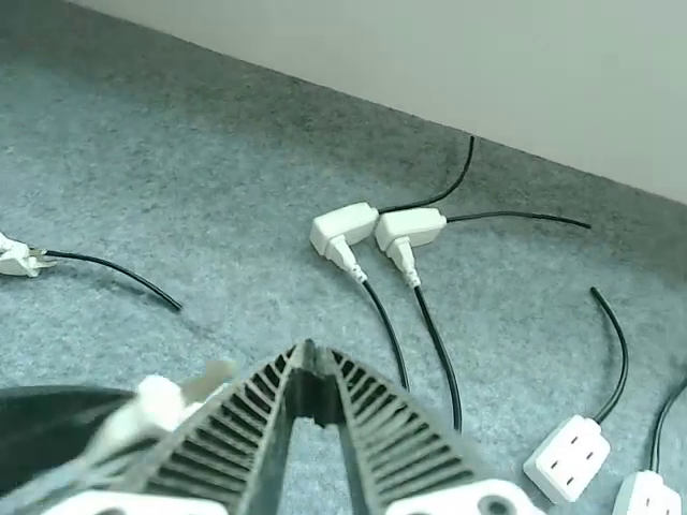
How long is the white two-outlet block located at (566,461) please? Roughly is fine.
Answer: 5 cm
